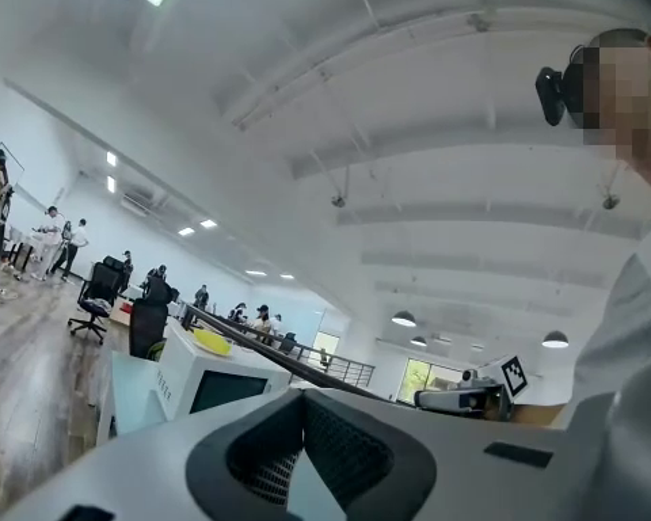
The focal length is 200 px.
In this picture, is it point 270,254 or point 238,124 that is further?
point 270,254

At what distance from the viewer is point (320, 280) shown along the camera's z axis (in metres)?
4.225

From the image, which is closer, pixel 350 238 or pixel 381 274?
pixel 350 238

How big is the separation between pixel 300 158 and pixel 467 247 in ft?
11.359

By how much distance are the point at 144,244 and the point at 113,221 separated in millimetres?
1075

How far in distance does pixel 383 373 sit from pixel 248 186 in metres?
5.859

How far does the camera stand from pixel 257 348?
1.232m

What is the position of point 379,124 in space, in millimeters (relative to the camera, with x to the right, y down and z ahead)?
(662, -1638, 2282)

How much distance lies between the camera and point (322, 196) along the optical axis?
12.105ft

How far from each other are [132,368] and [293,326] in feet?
15.107

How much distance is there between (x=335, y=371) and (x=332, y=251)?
3.035 m

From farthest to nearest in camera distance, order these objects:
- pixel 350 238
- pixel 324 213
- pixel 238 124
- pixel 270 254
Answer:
pixel 350 238, pixel 324 213, pixel 270 254, pixel 238 124

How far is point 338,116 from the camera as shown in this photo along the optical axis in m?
2.292

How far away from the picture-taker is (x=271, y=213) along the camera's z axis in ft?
10.184

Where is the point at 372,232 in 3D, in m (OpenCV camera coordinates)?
(0.981, -0.590, 4.334)

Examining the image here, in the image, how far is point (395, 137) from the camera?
2388 mm

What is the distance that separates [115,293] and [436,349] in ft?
25.723

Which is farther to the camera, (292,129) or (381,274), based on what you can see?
(381,274)

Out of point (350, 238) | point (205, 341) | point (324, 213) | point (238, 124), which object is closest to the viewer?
point (205, 341)

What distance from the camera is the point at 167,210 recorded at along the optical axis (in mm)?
4786

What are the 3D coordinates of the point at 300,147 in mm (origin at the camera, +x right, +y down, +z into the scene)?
(-334, -1677, 2874)

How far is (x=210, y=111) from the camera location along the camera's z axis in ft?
6.951

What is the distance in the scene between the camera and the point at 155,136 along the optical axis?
164.4 centimetres
